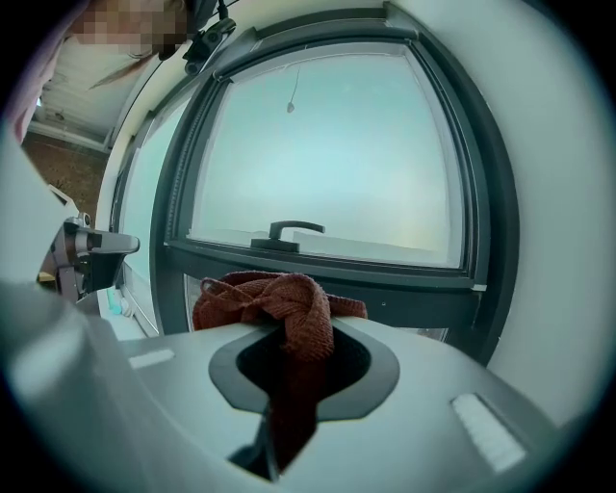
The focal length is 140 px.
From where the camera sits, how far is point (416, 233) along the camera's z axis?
26.1 centimetres

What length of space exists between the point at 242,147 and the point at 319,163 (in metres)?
0.273

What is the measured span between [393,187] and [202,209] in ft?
1.883

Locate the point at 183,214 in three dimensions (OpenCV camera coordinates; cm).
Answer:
(-43.5, -9.5, 41.6)

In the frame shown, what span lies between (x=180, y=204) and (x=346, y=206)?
21.14 inches

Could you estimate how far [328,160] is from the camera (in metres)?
0.315

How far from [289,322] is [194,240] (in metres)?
0.451

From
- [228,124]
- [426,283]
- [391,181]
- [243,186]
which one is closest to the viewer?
[426,283]

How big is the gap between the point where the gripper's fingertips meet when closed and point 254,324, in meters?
0.040

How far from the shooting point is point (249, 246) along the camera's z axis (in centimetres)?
32.5

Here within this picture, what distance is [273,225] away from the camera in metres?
0.312

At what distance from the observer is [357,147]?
0.973 ft

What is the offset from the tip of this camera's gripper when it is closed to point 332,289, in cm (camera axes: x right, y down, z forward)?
(5.0, 2.9, 13.1)

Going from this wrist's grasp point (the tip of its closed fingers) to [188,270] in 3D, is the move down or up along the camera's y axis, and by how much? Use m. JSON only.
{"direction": "down", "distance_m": 0.033}

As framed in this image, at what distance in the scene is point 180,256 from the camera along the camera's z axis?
1.215 feet

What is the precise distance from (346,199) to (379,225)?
90mm

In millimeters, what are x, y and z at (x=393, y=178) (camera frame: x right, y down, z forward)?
(187, -137, 276)

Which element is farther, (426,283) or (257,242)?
(257,242)

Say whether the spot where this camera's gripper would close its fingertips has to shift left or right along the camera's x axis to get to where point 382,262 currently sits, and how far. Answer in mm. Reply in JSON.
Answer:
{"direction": "right", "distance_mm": 151}

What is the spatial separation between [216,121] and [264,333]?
0.762 metres

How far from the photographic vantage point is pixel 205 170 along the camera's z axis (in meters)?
0.445

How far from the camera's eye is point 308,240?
0.324 metres

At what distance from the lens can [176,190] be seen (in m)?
0.387

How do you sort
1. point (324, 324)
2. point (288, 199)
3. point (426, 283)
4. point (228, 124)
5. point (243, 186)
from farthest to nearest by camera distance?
1. point (228, 124)
2. point (243, 186)
3. point (288, 199)
4. point (426, 283)
5. point (324, 324)

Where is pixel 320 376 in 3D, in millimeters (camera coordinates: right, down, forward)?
(8, 80, 68)

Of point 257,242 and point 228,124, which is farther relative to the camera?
point 228,124
